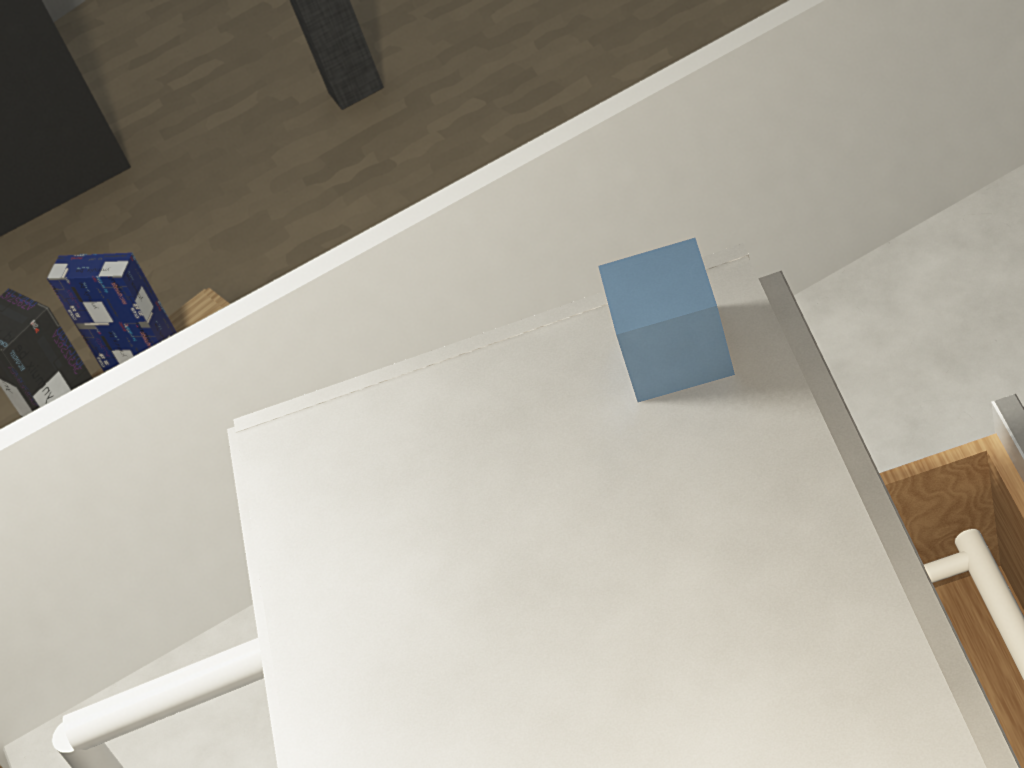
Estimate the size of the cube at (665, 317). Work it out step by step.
True size ~ 5.6 cm
Edge pixels: (647, 252), (686, 388)
Apparent size = sqrt((686 - 647)**2 + (388 - 252)**2) = 141 px
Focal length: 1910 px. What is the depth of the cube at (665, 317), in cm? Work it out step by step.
Depth = focal length * true size / apparent size = 1910 * 5.6 / 141 = 75.9 cm
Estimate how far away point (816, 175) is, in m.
1.601
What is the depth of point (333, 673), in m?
0.712
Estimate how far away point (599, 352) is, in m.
0.788
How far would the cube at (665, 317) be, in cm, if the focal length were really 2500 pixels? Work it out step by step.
Depth = focal length * true size / apparent size = 2500 * 5.6 / 141 = 99.3 cm
